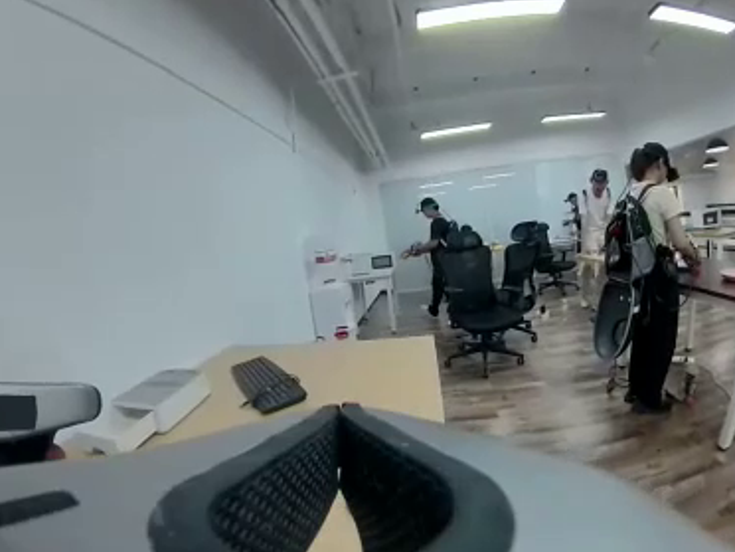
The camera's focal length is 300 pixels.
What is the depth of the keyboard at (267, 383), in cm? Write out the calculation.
Real size ≈ 16.0 cm
Endpoints: (243, 393), (291, 374)
Size in pixels = √((291 − 243)² + (393 − 374)²) = 52 px
Distance from the camera = focal length × real size ÷ size in pixels = 300 × 16.0 ÷ 52 = 92.3 cm
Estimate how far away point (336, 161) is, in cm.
387.2
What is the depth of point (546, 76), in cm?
385.0
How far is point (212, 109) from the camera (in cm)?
145.8
